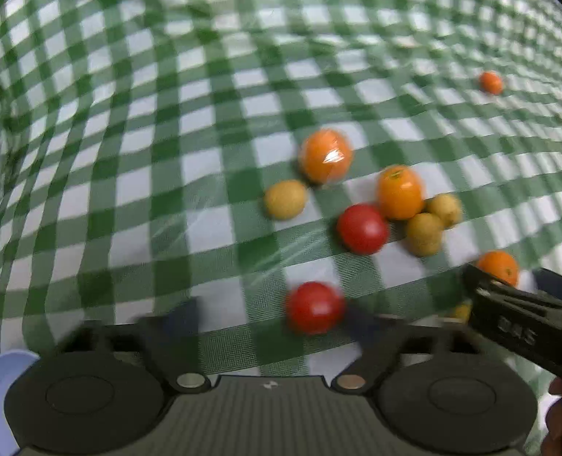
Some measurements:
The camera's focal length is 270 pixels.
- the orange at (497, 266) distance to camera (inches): 6
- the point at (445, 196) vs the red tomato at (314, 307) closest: red tomato at (314, 307)
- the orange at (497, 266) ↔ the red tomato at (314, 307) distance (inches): 5
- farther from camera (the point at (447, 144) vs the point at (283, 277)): point at (447, 144)
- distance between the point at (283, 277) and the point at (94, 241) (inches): 6
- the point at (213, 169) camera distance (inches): 8
